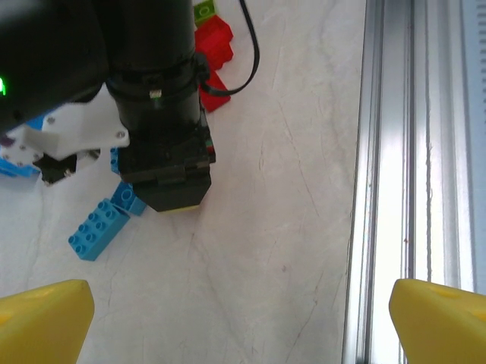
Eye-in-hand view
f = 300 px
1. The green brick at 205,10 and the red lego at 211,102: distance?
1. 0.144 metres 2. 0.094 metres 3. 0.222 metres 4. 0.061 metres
1
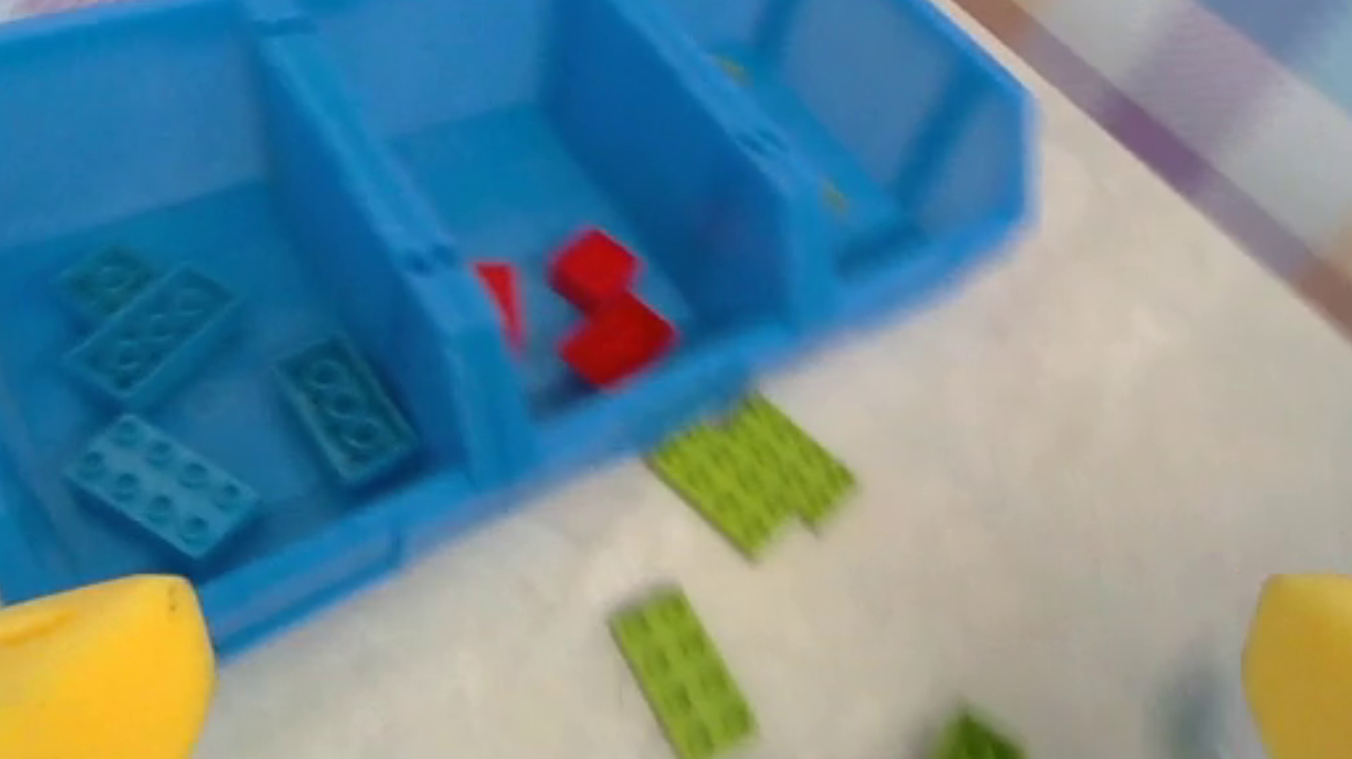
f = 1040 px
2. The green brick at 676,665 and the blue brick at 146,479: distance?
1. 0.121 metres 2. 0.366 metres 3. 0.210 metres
3
